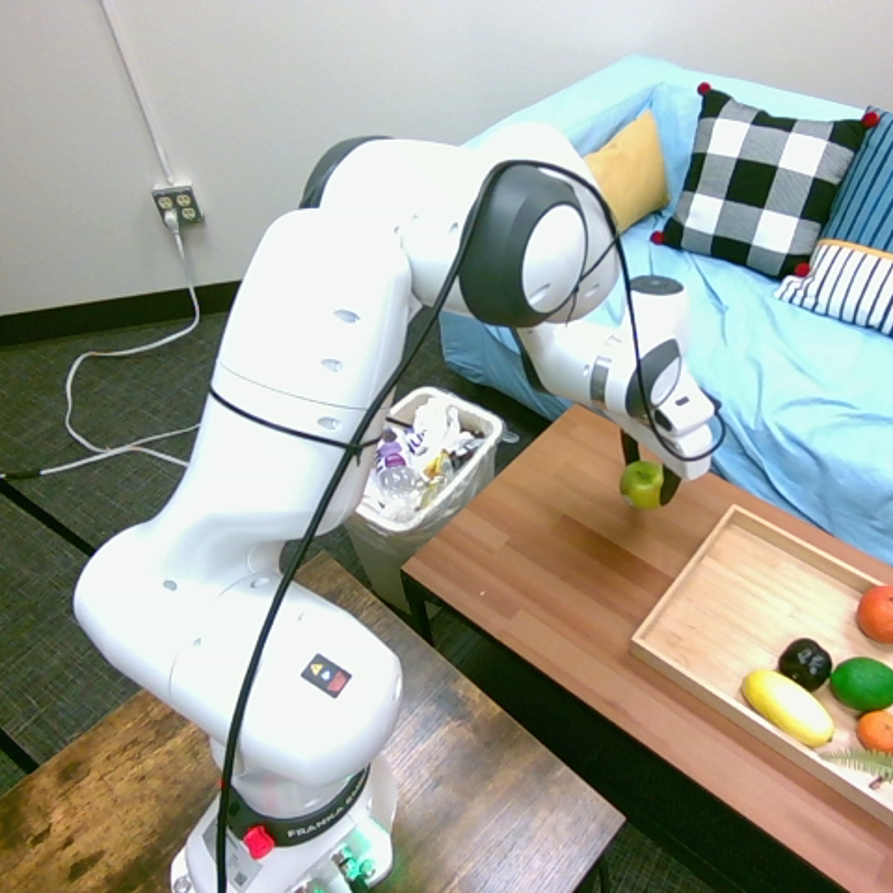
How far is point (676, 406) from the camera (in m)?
0.931
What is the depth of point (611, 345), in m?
0.845
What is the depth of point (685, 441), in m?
0.933
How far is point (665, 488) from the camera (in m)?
1.044
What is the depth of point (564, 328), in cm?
87.6
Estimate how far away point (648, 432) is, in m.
1.007
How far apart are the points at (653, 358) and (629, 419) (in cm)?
22.0
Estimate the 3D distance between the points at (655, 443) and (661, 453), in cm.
1.5
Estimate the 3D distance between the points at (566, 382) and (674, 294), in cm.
16.3
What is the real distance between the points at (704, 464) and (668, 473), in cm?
6.7
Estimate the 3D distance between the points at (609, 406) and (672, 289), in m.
0.158
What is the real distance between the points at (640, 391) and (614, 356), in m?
0.050
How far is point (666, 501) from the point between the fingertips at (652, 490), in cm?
4.2
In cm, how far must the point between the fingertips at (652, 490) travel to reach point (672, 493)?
4.9
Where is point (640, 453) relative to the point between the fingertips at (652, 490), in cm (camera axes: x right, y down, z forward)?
-1.8, -5.6, -0.7
